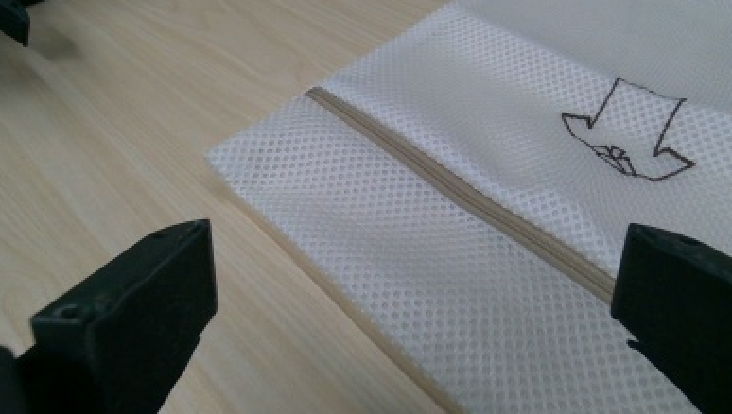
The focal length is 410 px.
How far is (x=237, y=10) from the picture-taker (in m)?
0.292

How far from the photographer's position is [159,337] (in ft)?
0.229

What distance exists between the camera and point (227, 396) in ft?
0.458

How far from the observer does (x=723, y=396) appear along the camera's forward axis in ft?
0.213

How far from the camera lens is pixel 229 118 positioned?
0.223 meters

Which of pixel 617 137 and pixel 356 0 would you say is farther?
pixel 356 0

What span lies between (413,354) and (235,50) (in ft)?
0.710

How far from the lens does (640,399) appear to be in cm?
12.8

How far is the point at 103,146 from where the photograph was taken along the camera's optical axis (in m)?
0.214

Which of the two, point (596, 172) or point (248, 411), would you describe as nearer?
point (248, 411)

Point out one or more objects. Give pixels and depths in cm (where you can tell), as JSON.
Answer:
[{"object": "beige zipper strip", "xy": [464, 195], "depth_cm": 18.3}, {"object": "white mesh laundry bag", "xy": [502, 212]}]

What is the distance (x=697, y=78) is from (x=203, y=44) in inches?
11.62

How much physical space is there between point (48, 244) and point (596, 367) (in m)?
0.223

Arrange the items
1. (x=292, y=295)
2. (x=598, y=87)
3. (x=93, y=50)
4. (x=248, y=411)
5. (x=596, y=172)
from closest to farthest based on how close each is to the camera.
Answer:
1. (x=248, y=411)
2. (x=292, y=295)
3. (x=596, y=172)
4. (x=598, y=87)
5. (x=93, y=50)

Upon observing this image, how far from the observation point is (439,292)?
0.157m

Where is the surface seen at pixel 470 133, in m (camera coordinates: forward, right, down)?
(0.198, 0.051, -0.036)

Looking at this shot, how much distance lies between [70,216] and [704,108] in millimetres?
306

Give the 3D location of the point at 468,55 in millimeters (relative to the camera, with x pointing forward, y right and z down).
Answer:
(240, 60, -89)
